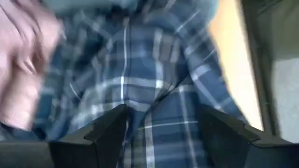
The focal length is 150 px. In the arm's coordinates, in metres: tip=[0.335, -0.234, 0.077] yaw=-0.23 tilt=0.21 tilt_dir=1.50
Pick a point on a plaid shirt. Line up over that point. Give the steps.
Plaid shirt: at (154, 75)
Going straight down, the gripper lands at: (164, 111)
Error right in the picture ≈ -0.007 m
Error up in the picture ≈ 0.027 m
Picture right, in the arm's axes = (cos(yaw), sin(yaw)) = (cos(-0.23), sin(-0.23)) = (0.974, -0.228)
Picture up, in the arm's axes = (-sin(yaw), cos(yaw)) = (0.228, 0.974)
Move = error right * picture right + error up * picture up = -0.007 * (0.974, -0.228) + 0.027 * (0.228, 0.974) = (-0.001, 0.028) m
Goal = tip + move = (0.335, -0.234) + (-0.001, 0.028) = (0.334, -0.206) m
Length of the move = sqrt((-0.001)^2 + 0.028^2) = 0.028 m
Lined up to begin with (within 0.02 m)? 0.028 >= 0.02, so no
